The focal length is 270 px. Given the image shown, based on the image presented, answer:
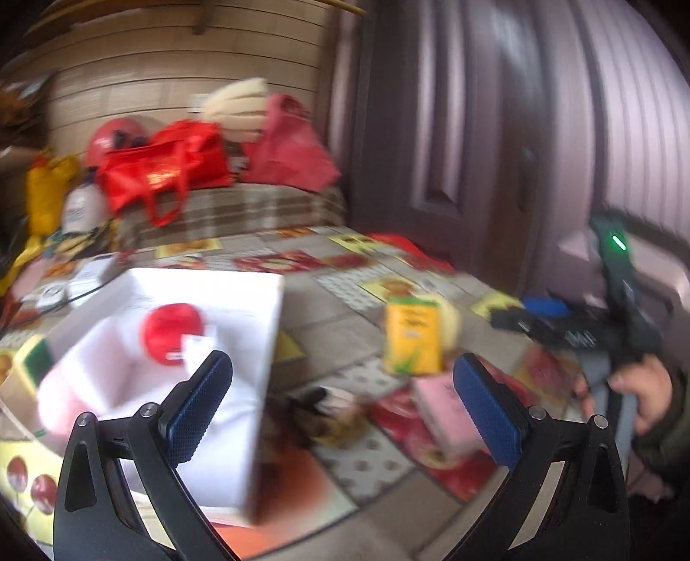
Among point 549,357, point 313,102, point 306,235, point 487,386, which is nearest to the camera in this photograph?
point 487,386

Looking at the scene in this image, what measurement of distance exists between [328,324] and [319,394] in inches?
5.25

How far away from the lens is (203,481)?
116 mm

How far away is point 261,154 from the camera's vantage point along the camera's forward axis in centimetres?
73.0

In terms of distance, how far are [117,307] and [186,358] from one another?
8.16 inches

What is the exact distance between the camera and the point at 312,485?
134mm

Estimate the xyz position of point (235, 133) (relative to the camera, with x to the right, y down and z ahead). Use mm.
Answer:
(-363, -492, 741)

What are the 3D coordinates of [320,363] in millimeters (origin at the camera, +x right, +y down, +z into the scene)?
(-24, 82, 256)

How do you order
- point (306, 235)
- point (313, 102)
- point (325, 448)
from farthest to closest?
point (313, 102) → point (306, 235) → point (325, 448)

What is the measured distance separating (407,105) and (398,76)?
14.7cm

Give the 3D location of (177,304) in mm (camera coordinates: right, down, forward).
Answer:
(-166, 24, 228)

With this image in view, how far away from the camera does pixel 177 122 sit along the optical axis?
0.594 metres

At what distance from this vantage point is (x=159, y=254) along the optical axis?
19.33 inches

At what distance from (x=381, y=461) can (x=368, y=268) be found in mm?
389

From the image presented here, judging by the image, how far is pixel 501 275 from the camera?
0.565m

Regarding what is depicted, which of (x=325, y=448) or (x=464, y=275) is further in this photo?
(x=464, y=275)

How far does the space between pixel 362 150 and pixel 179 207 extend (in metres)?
0.630

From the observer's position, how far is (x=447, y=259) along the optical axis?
841 millimetres

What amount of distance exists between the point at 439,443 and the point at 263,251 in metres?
0.508

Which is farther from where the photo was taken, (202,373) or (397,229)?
(397,229)

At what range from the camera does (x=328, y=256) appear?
22.14 inches

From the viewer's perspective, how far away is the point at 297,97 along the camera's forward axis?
0.993 m
